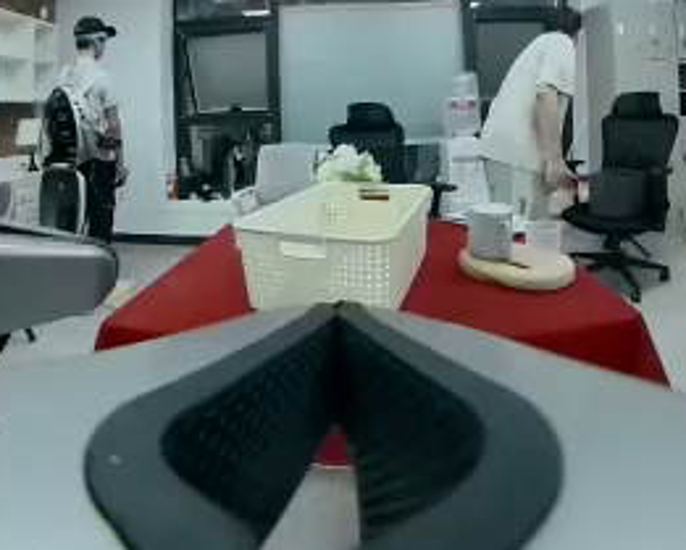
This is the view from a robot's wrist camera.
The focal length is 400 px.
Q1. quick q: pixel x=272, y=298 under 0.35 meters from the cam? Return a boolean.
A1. false

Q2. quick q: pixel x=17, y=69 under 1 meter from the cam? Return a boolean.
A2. false

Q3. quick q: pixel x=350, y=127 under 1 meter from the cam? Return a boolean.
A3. false

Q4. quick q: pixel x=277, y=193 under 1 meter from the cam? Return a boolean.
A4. false

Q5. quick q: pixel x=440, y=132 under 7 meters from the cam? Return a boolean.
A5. true

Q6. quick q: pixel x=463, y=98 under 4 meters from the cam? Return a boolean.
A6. true

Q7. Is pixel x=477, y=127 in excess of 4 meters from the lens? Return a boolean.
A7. false

